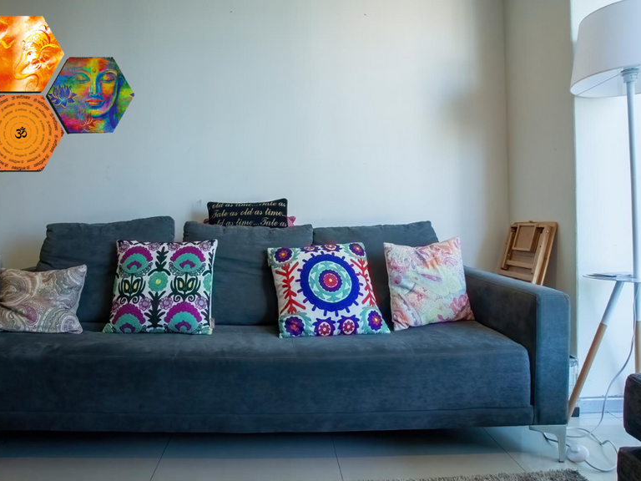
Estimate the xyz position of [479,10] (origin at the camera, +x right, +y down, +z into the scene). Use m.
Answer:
(0.95, -1.38, 2.74)

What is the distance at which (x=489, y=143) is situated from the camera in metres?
2.74

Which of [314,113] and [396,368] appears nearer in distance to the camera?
[396,368]

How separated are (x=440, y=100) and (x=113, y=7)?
2.00 m

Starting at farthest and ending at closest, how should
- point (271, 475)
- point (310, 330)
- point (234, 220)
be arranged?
point (234, 220)
point (310, 330)
point (271, 475)

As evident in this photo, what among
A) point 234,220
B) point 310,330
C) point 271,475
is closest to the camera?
point 271,475

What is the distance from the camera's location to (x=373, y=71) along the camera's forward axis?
2.69 meters

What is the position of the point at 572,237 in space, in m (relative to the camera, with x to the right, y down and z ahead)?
(1.18, -0.01, 2.15)

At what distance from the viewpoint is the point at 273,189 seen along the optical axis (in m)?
2.65

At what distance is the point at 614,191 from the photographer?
2.15 meters

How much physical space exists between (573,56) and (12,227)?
3.10 metres

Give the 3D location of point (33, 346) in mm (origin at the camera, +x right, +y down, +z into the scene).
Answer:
(-1063, 391, 1650)

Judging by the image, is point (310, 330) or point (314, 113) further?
point (314, 113)

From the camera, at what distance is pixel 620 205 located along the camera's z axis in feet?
7.07

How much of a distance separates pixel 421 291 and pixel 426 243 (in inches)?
14.6

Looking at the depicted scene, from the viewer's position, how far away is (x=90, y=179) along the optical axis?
2.60 meters

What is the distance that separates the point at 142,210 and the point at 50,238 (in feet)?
1.77

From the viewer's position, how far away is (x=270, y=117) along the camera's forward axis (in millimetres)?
2648

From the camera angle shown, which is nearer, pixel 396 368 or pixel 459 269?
pixel 396 368

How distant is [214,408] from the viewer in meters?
1.59

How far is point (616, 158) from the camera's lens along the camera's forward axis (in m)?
2.16

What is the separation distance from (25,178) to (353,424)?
2.32 m

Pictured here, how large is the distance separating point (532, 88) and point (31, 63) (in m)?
2.84
